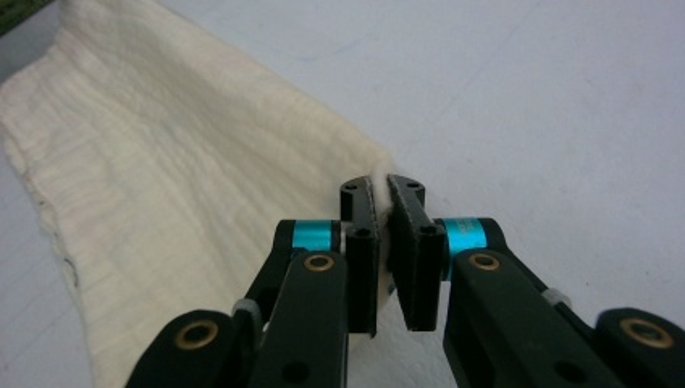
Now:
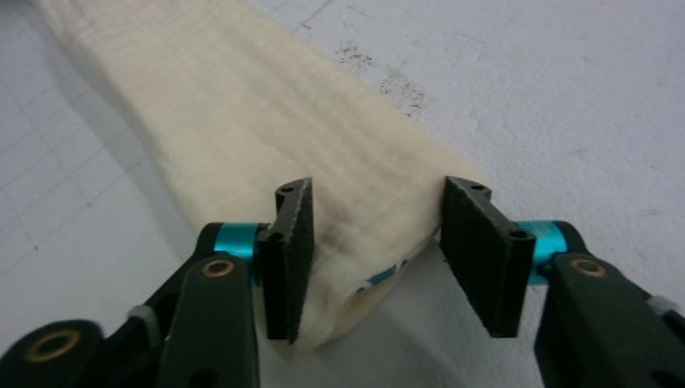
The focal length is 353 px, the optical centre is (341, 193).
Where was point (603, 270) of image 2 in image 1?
on the gripper
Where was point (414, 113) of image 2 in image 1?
hidden
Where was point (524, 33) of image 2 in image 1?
hidden
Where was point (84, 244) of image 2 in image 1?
out of view
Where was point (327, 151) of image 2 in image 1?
hidden
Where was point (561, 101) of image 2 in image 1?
hidden
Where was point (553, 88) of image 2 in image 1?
hidden
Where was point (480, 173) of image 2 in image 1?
hidden
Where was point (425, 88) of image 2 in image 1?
hidden
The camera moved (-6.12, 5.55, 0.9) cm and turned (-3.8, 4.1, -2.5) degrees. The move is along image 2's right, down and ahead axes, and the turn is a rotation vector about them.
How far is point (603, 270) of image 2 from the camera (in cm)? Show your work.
Match in image 1: it moves with the camera, so can't triangulate
Depth by eye ≈ 6.4 cm
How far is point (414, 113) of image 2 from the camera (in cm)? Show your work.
Match in image 1: hidden, so can't triangulate
Depth by eye ≈ 12.9 cm
